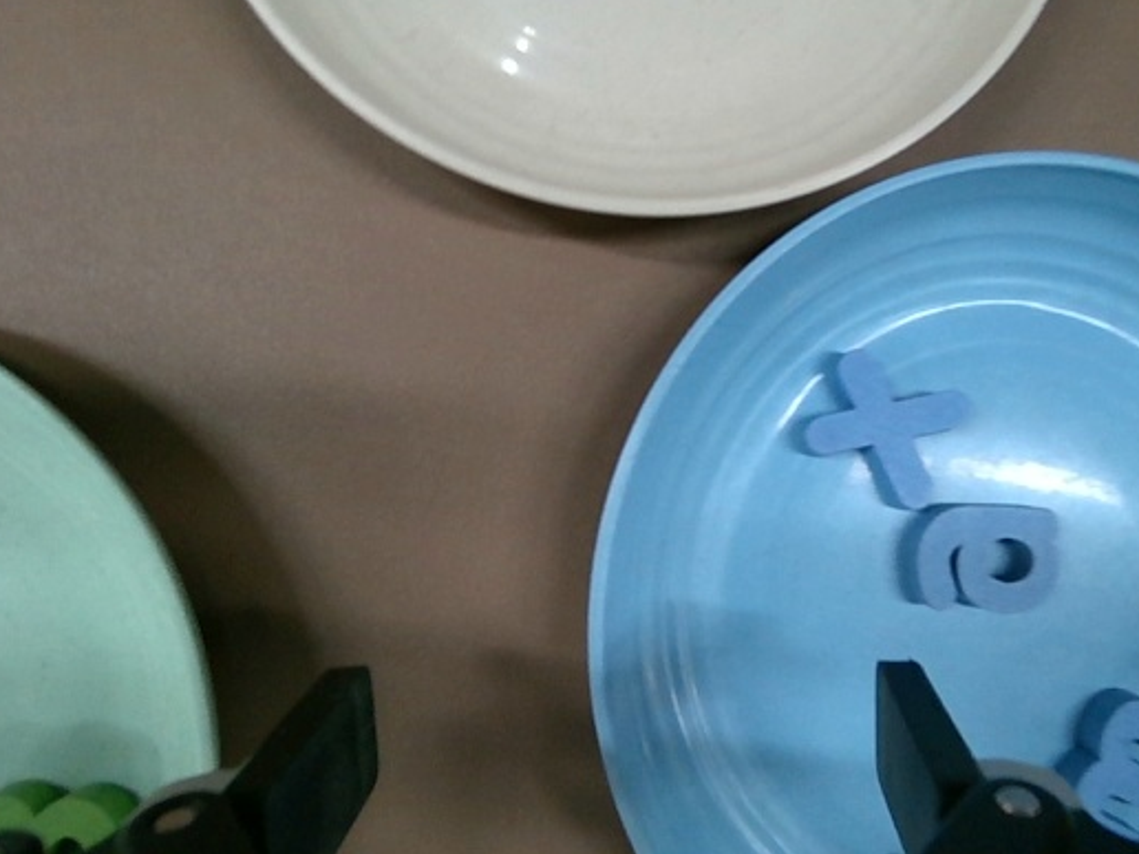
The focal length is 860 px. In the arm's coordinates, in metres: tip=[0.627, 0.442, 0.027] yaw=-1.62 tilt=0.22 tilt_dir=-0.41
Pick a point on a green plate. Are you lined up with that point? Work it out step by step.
Green plate: at (91, 691)
Going straight down, the gripper lands at: (624, 667)
Offset right in the image ≈ -0.110 m
Offset up in the image ≈ -0.005 m
Image right, in the arm's axes = (cos(yaw), sin(yaw)) = (cos(-1.62), sin(-1.62)) = (-0.049, -0.999)
Image up, in the arm's axes = (-sin(yaw), cos(yaw)) = (0.999, -0.049)
Move = offset right × image right + offset up × image up = -0.110 × (-0.049, -0.999) + (-0.005) × (0.999, -0.049) = (0.000, 0.110) m
Target = tip + move = (0.627, 0.442) + (0.000, 0.110) = (0.627, 0.552) m
Length of the move = √(0.000² + 0.110²) = 0.110 m
Lined up (within 0.02 m)? 0.110 ≥ 0.02, so no
